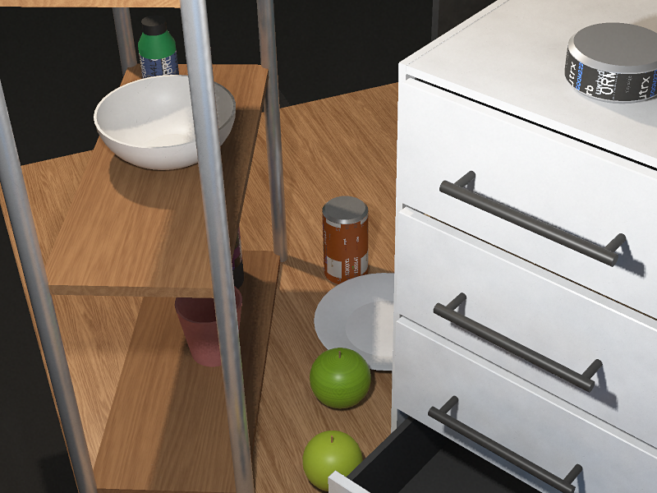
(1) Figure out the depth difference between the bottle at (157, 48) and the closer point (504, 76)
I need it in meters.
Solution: 0.40 meters
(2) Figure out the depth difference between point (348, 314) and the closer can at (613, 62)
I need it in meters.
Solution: 0.67 meters
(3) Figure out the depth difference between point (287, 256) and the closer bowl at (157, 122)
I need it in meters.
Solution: 0.33 meters
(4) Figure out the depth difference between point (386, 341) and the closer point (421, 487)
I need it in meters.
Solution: 0.21 meters
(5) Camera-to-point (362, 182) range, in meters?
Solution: 1.80 meters
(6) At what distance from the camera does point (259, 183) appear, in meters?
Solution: 1.81 meters
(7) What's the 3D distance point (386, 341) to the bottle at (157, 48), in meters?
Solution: 0.50 meters
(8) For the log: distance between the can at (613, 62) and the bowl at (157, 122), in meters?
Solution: 0.62 meters
